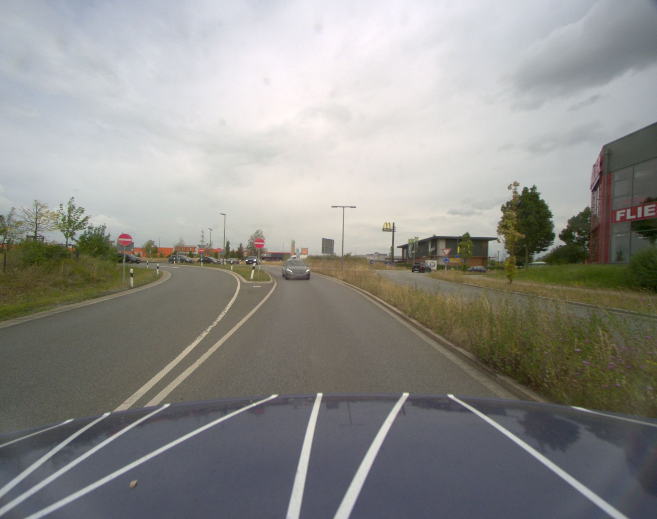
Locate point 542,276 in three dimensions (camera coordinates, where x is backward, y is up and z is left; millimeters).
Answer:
(-21084, -1385, -17154)

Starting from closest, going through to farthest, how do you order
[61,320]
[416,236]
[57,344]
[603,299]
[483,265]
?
[57,344] < [61,320] < [603,299] < [483,265] < [416,236]

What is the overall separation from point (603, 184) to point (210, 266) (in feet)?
139

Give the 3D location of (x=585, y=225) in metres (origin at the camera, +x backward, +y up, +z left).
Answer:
(-35.16, 4.52, -33.99)

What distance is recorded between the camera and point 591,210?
29.0m

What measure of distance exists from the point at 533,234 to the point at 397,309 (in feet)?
78.0

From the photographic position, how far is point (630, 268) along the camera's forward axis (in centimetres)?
1404

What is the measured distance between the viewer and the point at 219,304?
941cm

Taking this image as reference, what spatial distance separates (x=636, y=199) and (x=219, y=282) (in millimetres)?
33134

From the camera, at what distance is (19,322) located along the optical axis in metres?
7.11

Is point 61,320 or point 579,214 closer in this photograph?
point 61,320

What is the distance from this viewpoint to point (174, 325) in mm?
6636

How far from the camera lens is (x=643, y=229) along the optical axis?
24902mm

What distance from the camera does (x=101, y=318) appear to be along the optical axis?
24.5ft

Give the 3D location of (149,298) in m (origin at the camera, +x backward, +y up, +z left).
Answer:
(-10.98, -1.74, 7.95)

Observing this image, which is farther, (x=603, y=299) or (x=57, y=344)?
(x=603, y=299)

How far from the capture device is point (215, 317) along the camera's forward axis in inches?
292

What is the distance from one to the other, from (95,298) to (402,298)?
42.8ft

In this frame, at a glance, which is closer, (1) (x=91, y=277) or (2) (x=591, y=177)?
(1) (x=91, y=277)

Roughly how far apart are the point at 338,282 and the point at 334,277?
276 cm

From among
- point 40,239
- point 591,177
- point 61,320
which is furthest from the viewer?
point 591,177

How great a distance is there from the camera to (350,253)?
166 feet

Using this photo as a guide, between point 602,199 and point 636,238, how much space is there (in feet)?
18.5
